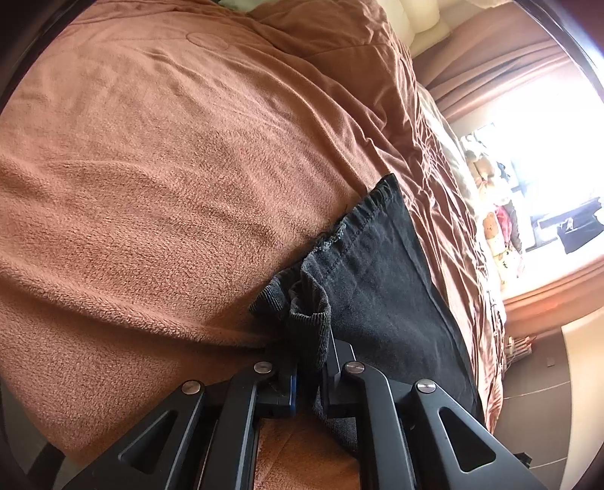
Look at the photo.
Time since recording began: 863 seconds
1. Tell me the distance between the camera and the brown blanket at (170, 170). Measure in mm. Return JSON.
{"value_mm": 97}
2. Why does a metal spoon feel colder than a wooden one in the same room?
Metal carries heat away from your hand faster than wood does.
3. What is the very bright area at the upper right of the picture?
a window
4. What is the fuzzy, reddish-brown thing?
a blanket
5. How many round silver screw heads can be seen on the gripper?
four
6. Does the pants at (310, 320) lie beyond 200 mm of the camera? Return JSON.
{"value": false}
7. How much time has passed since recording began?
863 seconds
